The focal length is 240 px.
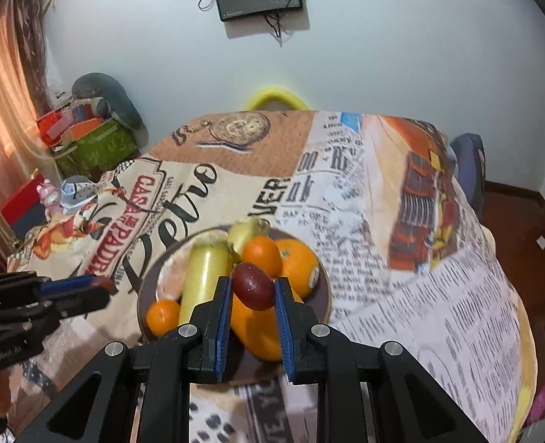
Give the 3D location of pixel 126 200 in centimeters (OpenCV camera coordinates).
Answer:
(-26.5, -3.9, 38.1)

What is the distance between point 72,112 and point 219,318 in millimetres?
1665

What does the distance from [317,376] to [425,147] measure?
458 millimetres

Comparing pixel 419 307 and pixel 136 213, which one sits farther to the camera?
pixel 136 213

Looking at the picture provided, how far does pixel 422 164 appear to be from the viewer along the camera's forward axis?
1.132 feet

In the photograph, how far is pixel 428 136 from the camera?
39.7cm

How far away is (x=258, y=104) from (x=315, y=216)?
104.3 centimetres

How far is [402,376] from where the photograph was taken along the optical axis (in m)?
0.053

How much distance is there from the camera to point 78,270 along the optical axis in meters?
0.254

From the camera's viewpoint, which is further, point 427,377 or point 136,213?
point 136,213

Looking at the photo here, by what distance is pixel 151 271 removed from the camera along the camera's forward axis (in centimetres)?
24.1

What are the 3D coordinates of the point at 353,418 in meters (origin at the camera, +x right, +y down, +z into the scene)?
(0.021, 0.047, 0.042)

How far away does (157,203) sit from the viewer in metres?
0.381

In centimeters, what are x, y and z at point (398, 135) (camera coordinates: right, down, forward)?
(24.0, -16.1, 38.9)

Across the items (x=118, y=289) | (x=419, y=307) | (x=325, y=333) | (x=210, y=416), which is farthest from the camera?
(x=118, y=289)

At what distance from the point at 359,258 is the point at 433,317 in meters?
0.107

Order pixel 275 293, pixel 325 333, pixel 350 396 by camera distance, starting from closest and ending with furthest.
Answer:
pixel 350 396
pixel 325 333
pixel 275 293

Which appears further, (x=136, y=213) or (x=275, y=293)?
(x=136, y=213)

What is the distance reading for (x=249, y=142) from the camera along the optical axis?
46.9 cm

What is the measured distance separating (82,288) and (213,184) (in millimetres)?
295

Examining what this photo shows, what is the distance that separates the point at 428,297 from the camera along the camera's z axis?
20.2 cm

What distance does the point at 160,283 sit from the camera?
0.741 feet

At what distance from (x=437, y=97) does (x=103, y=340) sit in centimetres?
149.8
